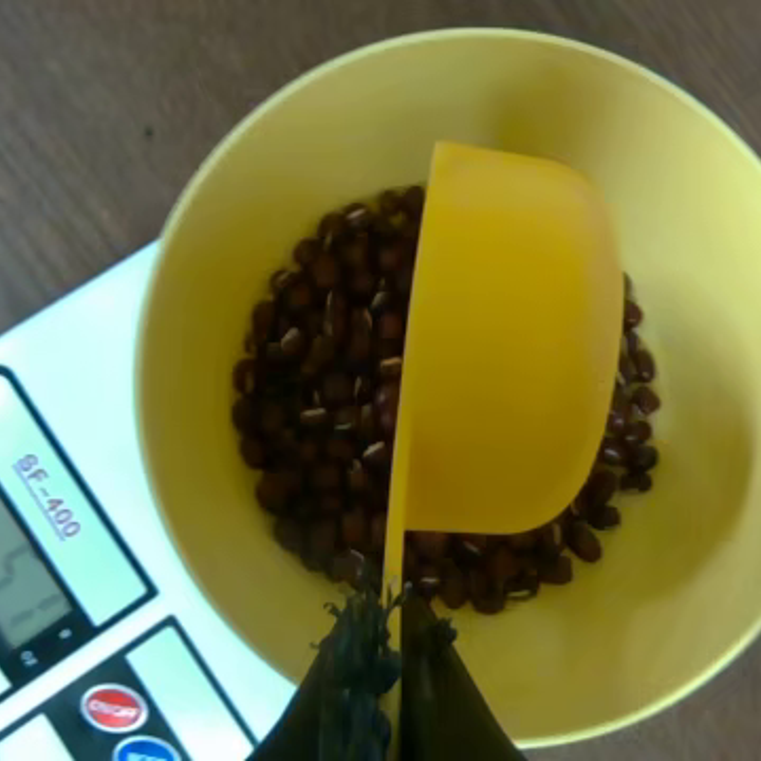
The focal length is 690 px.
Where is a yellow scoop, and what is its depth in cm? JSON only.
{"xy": [516, 292], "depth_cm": 11.1}
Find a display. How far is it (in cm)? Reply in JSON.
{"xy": [1, 569], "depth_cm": 16.4}
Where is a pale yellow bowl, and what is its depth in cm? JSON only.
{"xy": [592, 654], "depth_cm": 12.6}
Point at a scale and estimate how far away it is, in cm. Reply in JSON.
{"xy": [70, 656], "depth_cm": 16.2}
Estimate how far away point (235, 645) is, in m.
0.163
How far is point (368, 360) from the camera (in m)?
0.150
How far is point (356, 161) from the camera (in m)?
0.139
